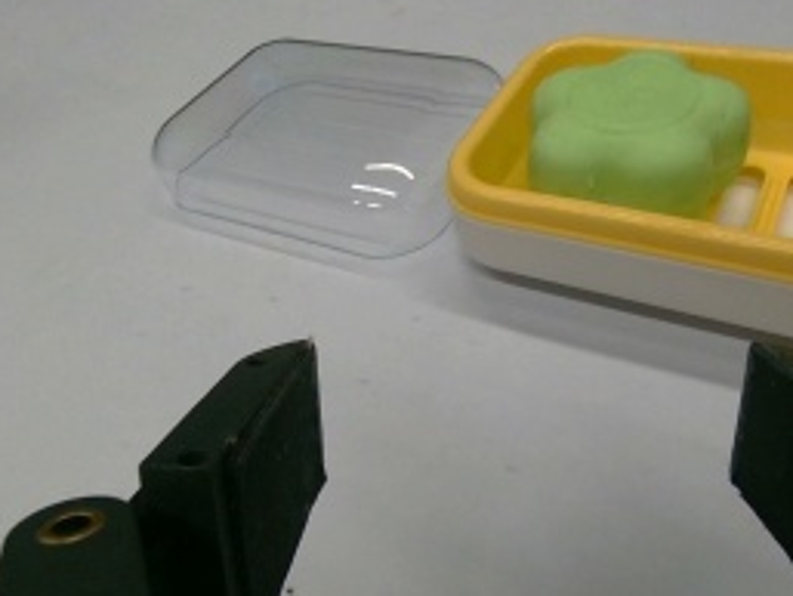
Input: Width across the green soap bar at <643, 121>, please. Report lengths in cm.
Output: I'd put it at 6.1 cm.
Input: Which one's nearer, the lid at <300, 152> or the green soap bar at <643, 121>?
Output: The green soap bar, I think.
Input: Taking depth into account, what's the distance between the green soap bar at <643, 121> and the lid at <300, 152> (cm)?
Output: They're about 15.9 cm apart.
